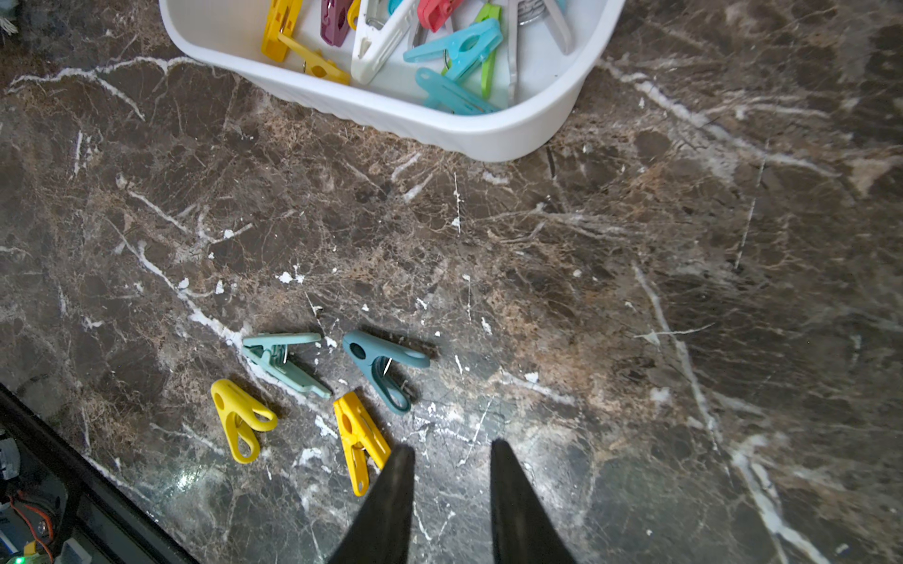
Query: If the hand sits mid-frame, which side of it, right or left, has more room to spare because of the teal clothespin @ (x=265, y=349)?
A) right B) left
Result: A) right
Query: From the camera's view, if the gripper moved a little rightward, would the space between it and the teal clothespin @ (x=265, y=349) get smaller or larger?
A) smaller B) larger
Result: B) larger
